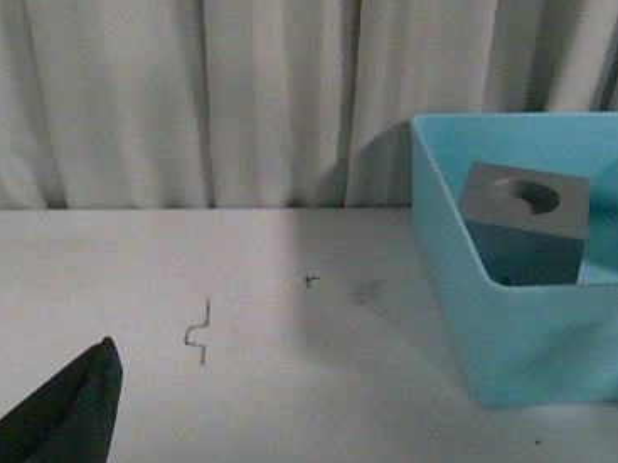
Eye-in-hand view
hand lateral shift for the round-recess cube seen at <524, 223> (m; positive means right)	0.131
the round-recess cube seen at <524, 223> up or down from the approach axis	down
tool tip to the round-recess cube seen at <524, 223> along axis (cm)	31.3
